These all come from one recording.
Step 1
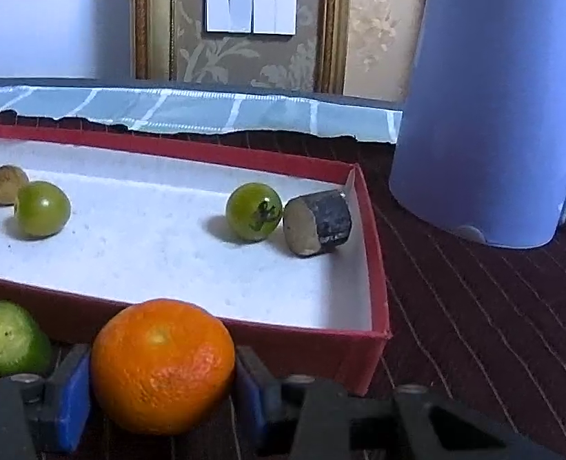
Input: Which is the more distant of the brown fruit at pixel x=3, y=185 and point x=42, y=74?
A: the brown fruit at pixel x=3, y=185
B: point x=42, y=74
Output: B
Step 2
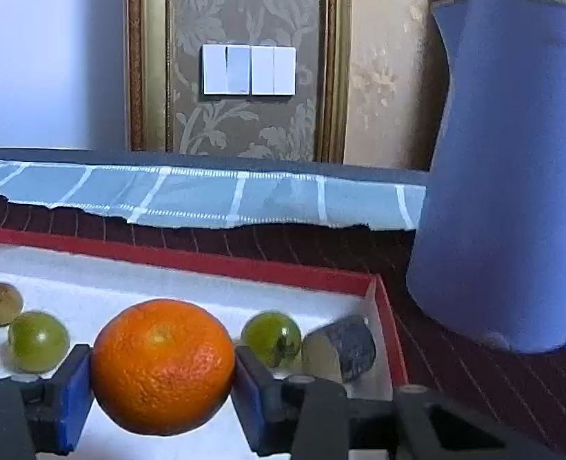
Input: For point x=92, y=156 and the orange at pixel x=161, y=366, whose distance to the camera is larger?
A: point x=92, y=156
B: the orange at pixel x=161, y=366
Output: A
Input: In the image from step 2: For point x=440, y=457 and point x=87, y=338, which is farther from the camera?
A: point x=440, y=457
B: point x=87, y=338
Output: B
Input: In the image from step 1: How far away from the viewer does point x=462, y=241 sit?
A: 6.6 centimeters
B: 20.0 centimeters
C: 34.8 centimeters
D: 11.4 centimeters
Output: C
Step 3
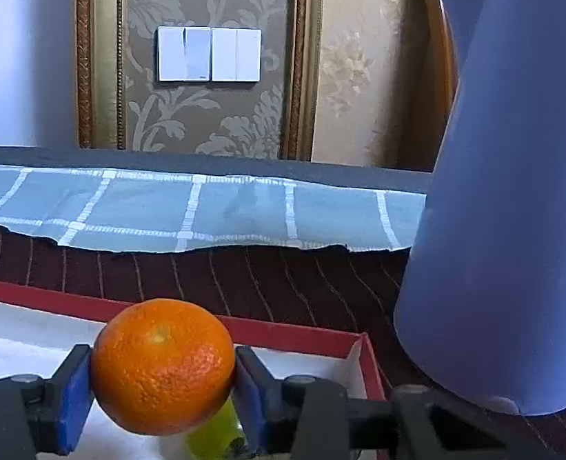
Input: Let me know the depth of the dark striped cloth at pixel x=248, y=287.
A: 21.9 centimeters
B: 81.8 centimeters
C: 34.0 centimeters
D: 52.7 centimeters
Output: C
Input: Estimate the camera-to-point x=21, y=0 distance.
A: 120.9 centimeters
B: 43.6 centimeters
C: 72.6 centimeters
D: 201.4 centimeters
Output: C
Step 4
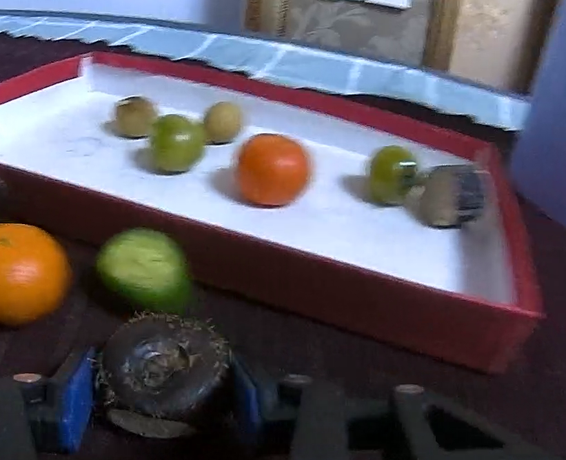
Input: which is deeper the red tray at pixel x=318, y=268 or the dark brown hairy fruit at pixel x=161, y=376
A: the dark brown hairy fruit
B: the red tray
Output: B
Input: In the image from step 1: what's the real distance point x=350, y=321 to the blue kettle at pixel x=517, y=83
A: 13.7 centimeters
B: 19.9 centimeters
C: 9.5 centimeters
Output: B
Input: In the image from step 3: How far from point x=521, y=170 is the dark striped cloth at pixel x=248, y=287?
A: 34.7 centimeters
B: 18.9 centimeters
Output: B
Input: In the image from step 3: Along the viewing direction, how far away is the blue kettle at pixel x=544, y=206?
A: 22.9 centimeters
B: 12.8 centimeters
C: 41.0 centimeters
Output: A
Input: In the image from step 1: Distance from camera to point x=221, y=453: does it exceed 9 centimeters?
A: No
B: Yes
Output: B
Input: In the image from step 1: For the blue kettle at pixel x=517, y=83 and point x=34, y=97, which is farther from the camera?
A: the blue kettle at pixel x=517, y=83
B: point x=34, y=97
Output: B
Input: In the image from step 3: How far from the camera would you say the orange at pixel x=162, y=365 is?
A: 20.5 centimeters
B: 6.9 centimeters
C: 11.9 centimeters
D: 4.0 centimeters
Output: C
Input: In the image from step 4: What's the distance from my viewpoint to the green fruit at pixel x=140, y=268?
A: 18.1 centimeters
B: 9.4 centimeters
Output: A
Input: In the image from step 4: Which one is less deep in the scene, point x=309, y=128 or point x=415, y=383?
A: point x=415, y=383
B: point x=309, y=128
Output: A
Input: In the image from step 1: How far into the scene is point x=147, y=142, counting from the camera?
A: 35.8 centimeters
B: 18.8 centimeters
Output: A
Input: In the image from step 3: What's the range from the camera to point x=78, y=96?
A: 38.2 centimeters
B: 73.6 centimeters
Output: B
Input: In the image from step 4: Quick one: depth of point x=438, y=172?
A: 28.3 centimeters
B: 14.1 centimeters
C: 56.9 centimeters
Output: A
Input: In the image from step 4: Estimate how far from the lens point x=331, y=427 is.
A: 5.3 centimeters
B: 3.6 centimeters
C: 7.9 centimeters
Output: C
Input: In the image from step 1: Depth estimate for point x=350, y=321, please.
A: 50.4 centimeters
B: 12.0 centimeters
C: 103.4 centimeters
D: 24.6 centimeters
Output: D
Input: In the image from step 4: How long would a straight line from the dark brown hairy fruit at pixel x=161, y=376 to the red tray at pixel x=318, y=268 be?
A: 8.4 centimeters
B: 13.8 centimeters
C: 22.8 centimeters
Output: A
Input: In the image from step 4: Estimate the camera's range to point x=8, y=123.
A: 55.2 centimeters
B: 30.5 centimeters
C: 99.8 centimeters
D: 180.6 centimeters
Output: B
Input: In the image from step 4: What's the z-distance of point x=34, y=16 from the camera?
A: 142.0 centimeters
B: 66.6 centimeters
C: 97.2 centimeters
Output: B
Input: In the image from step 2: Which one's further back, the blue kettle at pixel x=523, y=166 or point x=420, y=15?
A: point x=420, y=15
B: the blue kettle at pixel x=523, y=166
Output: A
